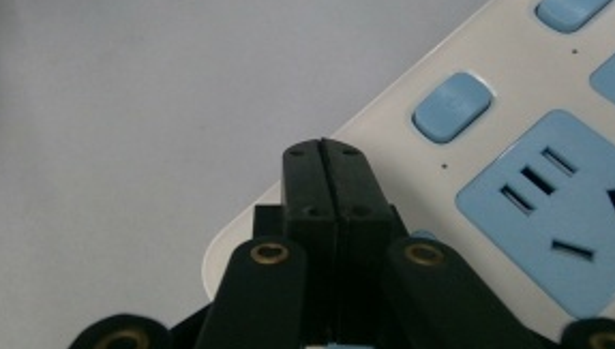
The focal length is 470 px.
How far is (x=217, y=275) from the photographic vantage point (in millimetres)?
92

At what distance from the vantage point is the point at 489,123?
112 mm

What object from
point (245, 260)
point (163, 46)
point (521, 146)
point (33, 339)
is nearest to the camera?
point (245, 260)

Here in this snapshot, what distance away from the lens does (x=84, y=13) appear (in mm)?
189

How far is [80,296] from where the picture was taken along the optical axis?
0.491ft

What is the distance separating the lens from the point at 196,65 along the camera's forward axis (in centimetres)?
16.9

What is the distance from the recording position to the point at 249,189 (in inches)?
5.90

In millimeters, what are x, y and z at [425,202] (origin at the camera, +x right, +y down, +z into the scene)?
(27, 6, 109)

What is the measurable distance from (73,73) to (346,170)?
144mm

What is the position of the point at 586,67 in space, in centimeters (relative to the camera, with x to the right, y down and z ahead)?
(6.5, -2.5, 11.2)

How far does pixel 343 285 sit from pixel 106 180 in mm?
116

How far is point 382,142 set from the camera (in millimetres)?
116

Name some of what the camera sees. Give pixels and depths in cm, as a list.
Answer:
- socket (575, 215): 10.2 cm

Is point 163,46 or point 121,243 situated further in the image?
point 163,46

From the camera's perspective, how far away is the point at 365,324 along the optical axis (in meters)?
0.08

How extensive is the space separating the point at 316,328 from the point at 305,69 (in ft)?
0.33

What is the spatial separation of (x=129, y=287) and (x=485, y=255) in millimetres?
106

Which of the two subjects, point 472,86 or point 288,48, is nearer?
point 472,86
